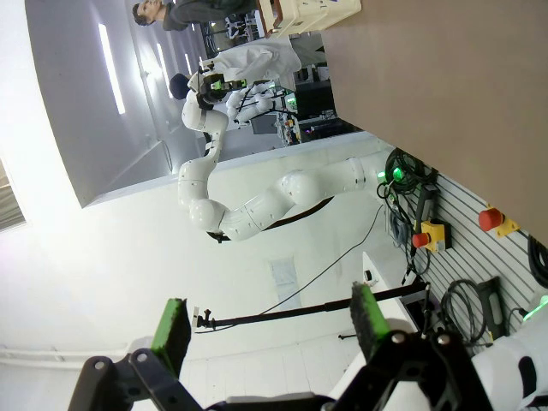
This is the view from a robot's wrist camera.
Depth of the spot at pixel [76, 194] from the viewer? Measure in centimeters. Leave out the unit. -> 196.5
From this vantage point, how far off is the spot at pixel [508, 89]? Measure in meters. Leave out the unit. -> 0.279
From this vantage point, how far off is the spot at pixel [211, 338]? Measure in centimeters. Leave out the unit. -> 267.9
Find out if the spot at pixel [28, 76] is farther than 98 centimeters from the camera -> yep
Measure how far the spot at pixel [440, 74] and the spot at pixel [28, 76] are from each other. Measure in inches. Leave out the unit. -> 95.9
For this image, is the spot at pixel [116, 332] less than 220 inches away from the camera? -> yep
